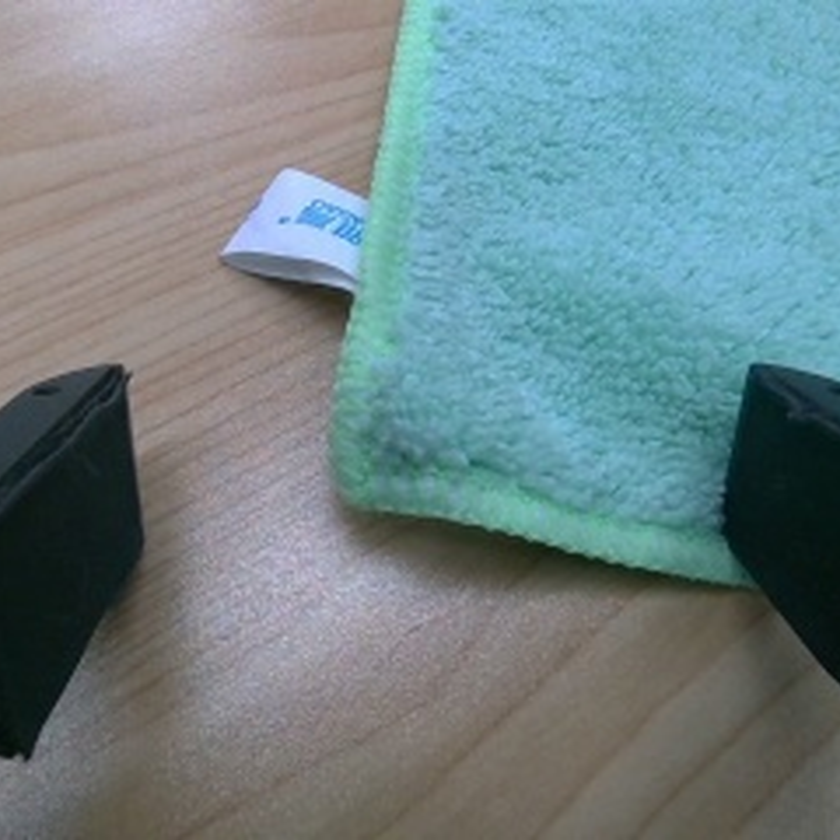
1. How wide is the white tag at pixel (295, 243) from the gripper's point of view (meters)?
0.016 m
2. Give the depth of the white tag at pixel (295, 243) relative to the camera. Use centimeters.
11.4 cm
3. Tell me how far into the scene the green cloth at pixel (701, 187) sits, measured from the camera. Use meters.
0.116 m
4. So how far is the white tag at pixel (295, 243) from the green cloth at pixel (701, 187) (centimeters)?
6.3 cm
